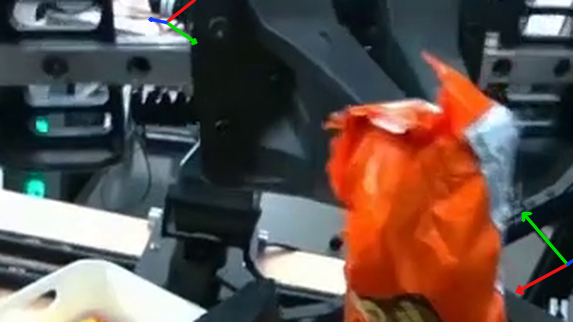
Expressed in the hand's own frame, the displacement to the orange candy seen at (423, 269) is 0.1 inches to the right, 1.0 inches up and 1.3 inches back.
